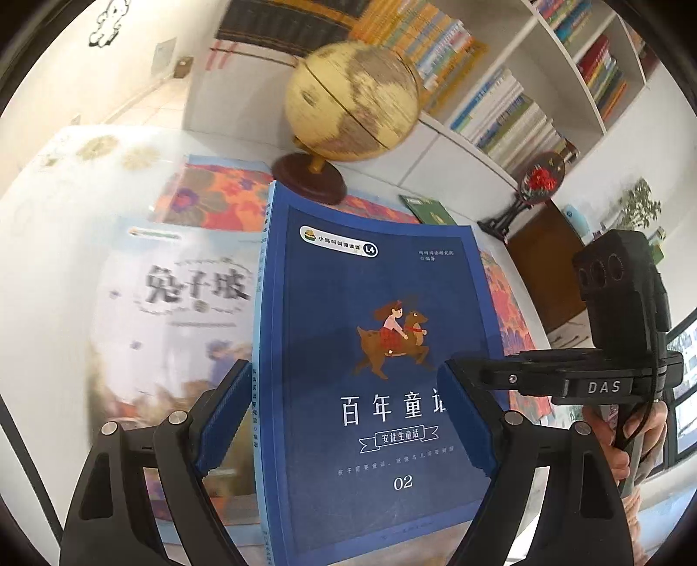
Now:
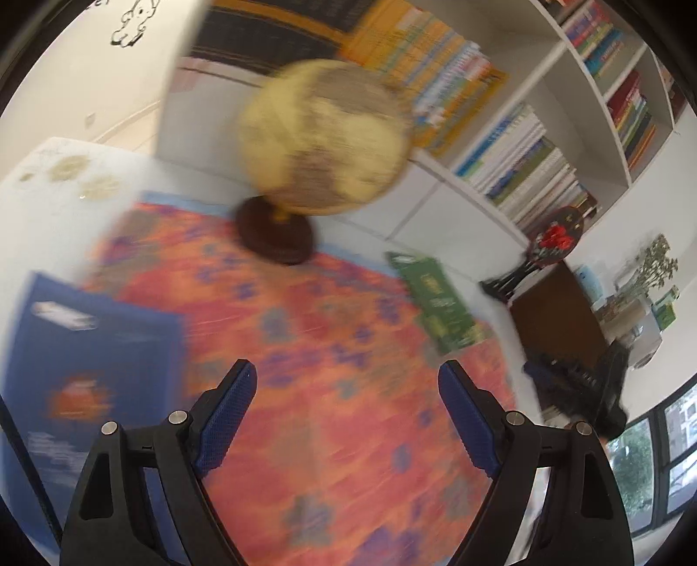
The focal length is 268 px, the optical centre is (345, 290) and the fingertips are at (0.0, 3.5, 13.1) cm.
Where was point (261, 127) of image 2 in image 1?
[314, 92]
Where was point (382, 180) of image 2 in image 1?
[404, 131]
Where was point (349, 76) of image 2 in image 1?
[376, 55]
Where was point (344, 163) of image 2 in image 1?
[383, 118]
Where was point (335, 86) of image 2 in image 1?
[369, 63]
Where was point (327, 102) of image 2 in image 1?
[365, 75]
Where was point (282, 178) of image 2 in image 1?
[338, 130]
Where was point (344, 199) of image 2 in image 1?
[380, 145]
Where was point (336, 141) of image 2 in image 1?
[375, 102]
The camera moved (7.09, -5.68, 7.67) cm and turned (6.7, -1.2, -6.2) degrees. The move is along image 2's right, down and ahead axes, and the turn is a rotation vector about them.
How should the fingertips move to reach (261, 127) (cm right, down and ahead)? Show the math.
Match in image 1: (314, 92)
Lens distortion: too large to triangulate
Estimated depth ≈ 20.6 cm
Right of the camera ≈ -7.8 cm
Down from the camera ≈ -15.1 cm
Offset = (right, down, depth) - fingertips = (-7.8, -15.1, 20.6) - (0.0, 3.5, 13.1) = (-7.8, -18.6, 7.5) cm
Between the fingers? no
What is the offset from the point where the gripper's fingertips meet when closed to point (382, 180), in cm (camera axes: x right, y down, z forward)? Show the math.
Match in image 1: (404, 131)
Lens distortion: too large to triangulate
Estimated depth ≈ 25.8 cm
Right of the camera ≈ 3.8 cm
Down from the camera ≈ -11.3 cm
Offset = (right, down, depth) - fingertips = (3.8, -11.3, 25.8) - (0.0, 3.5, 13.1) = (3.8, -14.8, 12.7) cm
Between the fingers? no
